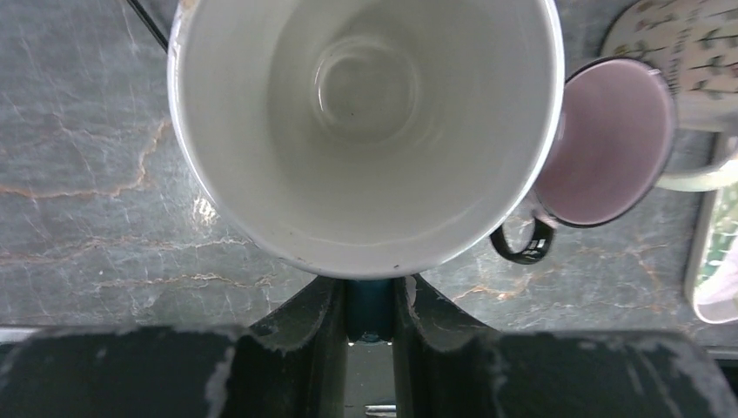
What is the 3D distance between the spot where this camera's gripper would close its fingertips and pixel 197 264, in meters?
0.16

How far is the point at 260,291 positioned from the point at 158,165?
0.11m

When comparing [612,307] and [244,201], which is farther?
[612,307]

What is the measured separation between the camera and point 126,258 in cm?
24.0

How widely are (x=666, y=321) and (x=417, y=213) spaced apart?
1.347 ft

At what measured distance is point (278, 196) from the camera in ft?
0.33

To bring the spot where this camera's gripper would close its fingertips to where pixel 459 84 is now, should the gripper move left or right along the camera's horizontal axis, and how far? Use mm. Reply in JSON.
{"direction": "right", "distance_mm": 27}

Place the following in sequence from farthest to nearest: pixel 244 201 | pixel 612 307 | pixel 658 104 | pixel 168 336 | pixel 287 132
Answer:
pixel 612 307
pixel 658 104
pixel 287 132
pixel 244 201
pixel 168 336

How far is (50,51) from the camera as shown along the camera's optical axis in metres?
0.20

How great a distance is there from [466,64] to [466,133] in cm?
1.9

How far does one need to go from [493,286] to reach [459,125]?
23.3 cm

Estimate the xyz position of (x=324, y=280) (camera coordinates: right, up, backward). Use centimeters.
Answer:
(-1.4, -2.0, -10.6)

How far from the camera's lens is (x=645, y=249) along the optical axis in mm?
340

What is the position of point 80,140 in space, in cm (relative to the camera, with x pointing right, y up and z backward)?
(-16.9, 4.0, -21.4)

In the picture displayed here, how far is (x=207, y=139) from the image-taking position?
8.4 cm

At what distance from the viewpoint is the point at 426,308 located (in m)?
0.09

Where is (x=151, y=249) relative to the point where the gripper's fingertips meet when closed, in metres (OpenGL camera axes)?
(-0.142, -0.007, -0.092)

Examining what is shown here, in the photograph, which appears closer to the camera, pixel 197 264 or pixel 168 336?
pixel 168 336

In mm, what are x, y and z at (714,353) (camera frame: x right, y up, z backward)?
(373, -157, -409)

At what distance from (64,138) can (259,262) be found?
13.3 centimetres

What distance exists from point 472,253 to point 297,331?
0.24 metres

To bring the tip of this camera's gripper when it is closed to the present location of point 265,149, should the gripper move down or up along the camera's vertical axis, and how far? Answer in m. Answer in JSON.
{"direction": "up", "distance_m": 0.036}

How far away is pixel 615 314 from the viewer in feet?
1.17

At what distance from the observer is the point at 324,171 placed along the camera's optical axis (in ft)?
0.40

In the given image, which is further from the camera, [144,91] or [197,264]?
[197,264]

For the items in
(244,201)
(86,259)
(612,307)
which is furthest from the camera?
(612,307)

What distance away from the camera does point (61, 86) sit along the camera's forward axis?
204 millimetres
